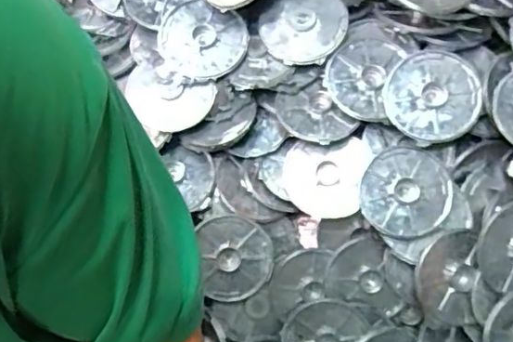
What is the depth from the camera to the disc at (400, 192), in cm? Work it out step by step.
Edges: (360, 192), (453, 192)
Real size parallel to the image plane ≈ 14.3 cm
Size in pixels = 453 - 360 = 93 px
Focal length ≈ 540 px
Distance = focal length · real size / size in pixels = 540 · 14.3 / 93 = 83.0 cm
